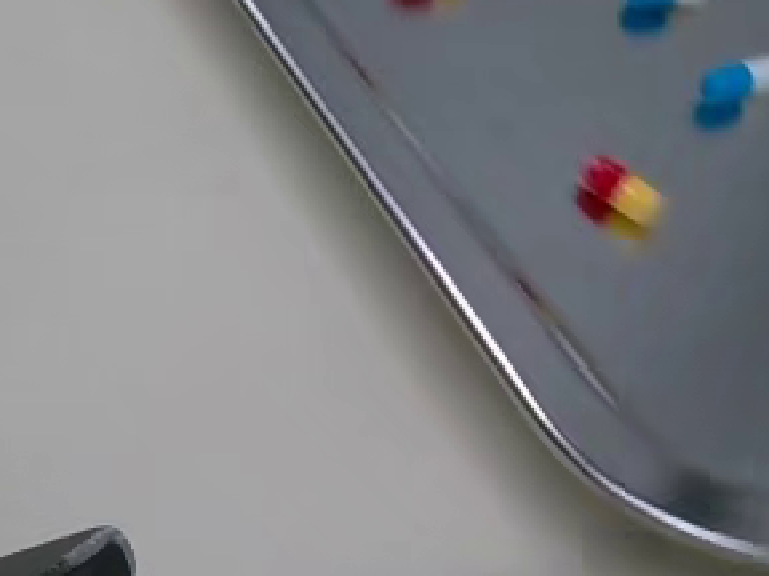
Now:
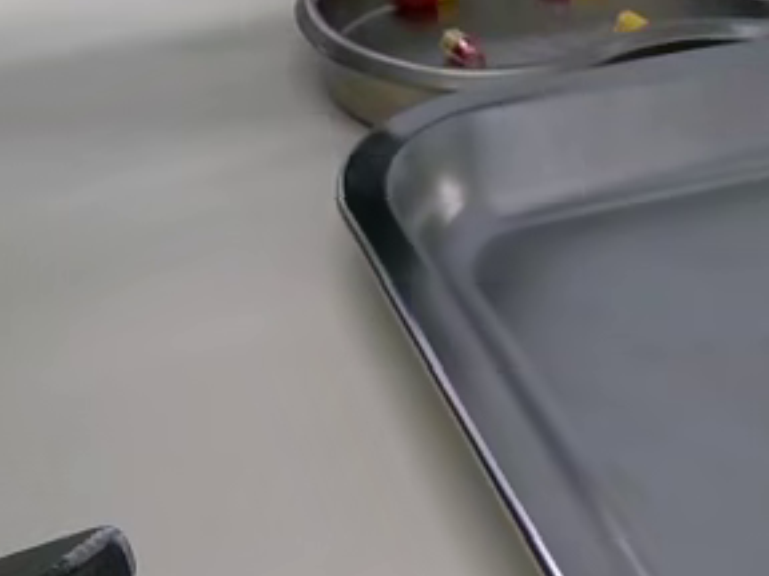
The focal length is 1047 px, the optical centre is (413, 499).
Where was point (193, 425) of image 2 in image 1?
out of view
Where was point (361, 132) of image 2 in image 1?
out of view
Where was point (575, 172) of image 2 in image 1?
out of view
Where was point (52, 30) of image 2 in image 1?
out of view
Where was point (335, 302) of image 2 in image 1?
out of view
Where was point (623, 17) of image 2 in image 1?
out of view
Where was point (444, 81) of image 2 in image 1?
out of view
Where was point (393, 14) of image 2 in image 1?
out of view
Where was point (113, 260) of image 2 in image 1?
out of view
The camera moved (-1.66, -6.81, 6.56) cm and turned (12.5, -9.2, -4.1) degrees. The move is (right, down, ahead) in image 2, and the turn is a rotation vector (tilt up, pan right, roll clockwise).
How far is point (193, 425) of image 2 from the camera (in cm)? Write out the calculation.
In image 1: out of view, so can't triangulate
Depth: about 22.3 cm
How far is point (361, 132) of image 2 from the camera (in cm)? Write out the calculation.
In image 1: out of view, so can't triangulate
Depth: about 31.4 cm
